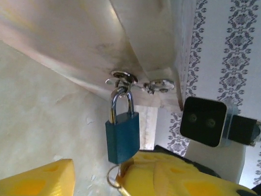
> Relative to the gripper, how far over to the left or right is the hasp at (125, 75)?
Right by 0.6 cm.
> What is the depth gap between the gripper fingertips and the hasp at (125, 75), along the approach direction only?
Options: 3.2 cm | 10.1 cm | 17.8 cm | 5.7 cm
3.2 cm
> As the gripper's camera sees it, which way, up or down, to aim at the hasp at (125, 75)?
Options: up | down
up
